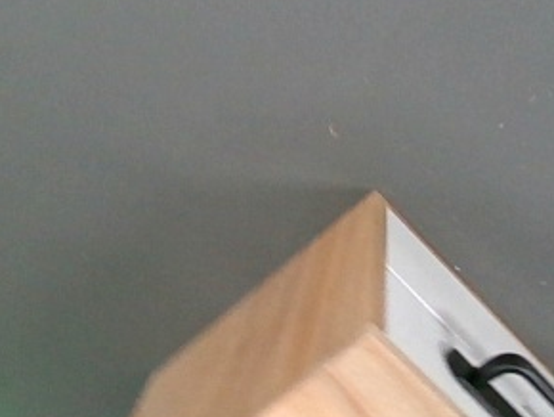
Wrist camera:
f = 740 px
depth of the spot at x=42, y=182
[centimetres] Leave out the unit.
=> 59.4
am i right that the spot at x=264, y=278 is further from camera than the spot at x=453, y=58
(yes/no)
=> yes
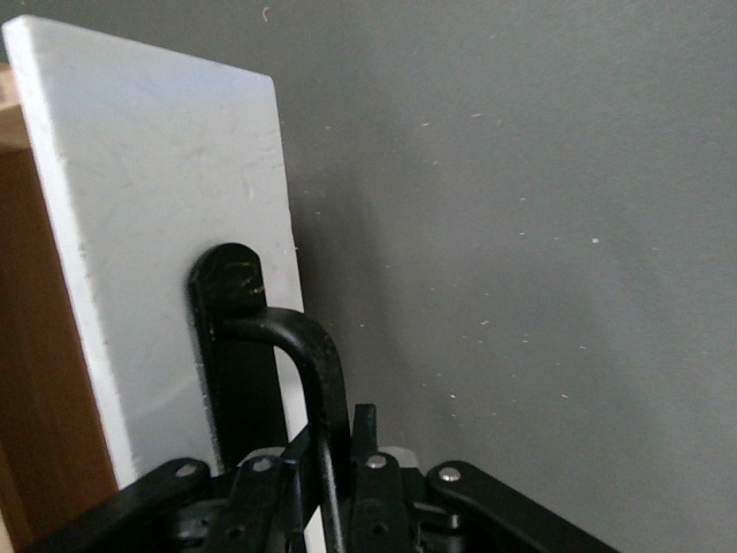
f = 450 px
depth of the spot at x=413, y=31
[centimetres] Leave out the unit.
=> 24.7
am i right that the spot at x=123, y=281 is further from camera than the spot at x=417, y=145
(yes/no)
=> no
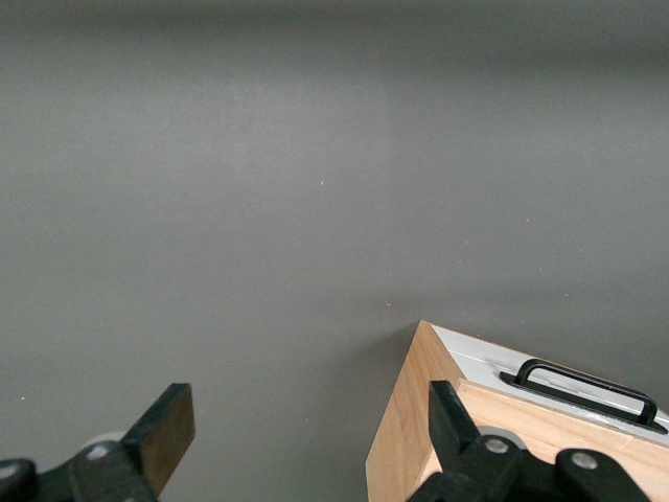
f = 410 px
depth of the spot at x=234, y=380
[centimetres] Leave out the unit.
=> 62.9
